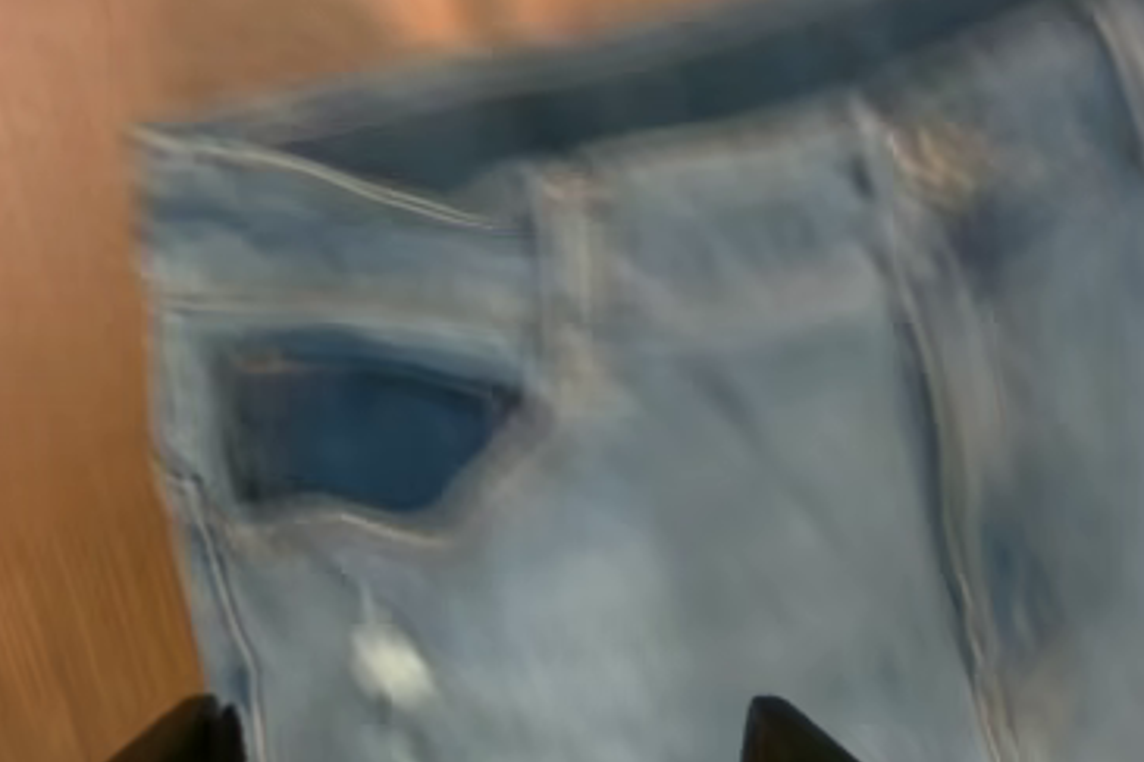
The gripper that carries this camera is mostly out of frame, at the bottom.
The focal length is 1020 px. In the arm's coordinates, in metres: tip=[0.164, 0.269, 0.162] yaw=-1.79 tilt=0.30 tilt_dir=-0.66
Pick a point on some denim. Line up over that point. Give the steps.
Denim: pixel (850, 343)
Where the gripper would land: (404, 392)
Offset right in the picture ≈ 0.125 m
Offset up in the picture ≈ 0.011 m
Picture right, in the arm's axes = (cos(yaw), sin(yaw)) = (cos(-1.79), sin(-1.79)) = (-0.217, -0.976)
Picture up, in the arm's axes = (-sin(yaw), cos(yaw)) = (0.976, -0.217)
Move = offset right * picture right + offset up * picture up = 0.125 * (-0.217, -0.976) + 0.011 * (0.976, -0.217) = (-0.016, -0.124) m
Goal = tip + move = (0.164, 0.269) + (-0.016, -0.124) = (0.148, 0.145) m
Distance to move = sqrt((-0.016)^2 + (-0.124)^2) = 0.125 m
Lined up before moving (within 0.02 m)? 0.125 >= 0.02, so no
